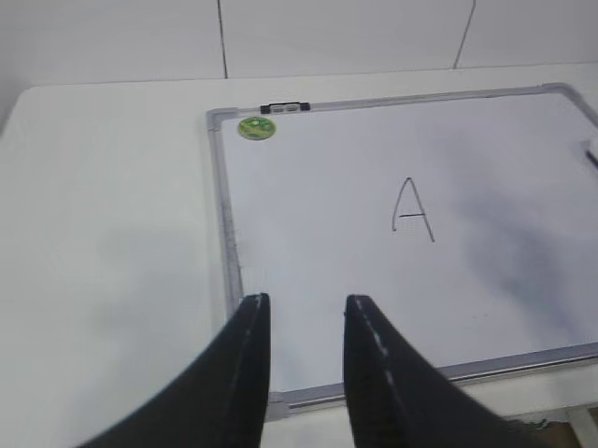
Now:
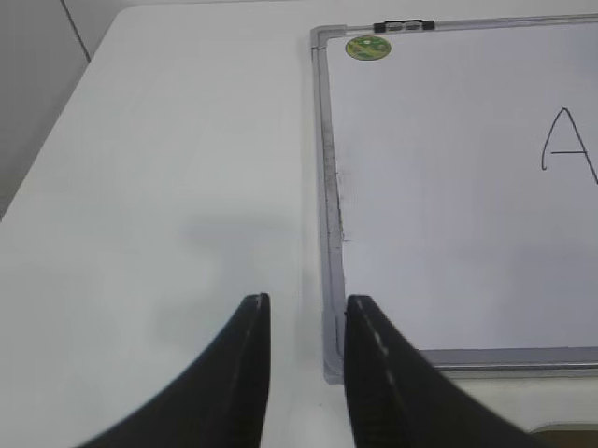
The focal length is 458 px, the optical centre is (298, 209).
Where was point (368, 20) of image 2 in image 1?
[254, 100]
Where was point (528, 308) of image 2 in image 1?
hidden
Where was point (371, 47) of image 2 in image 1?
[259, 127]
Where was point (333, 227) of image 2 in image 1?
[235, 294]
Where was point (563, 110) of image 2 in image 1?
[408, 180]
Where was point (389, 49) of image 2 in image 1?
[274, 129]
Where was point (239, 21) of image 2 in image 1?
[141, 104]
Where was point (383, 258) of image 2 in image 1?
[277, 316]
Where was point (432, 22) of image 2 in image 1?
[307, 104]
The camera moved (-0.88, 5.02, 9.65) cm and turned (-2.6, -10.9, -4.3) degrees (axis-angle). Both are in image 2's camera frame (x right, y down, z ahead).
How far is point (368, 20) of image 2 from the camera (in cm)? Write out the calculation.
Same point in image 1: (254, 100)
Lens distortion: small
Without the rotation = (254, 100) rotated by (2.6, 10.9, 4.3) degrees = (351, 78)
Shift in y = 78 - 20 = 58 px
Pixels from centre = 78 - 209 = -131 px
Depth = (focal length * move down - pixels from centre * move ahead) / shift = (458 * 5.02 - (-131) * 9.65) / 58 = (2299.16 - (-1264.15)) / 58 = 3563.31 / 58 = 61.4 cm
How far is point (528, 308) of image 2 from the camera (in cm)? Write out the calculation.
Same point in image 1: hidden, so can't triangulate
Depth: about 34.2 cm
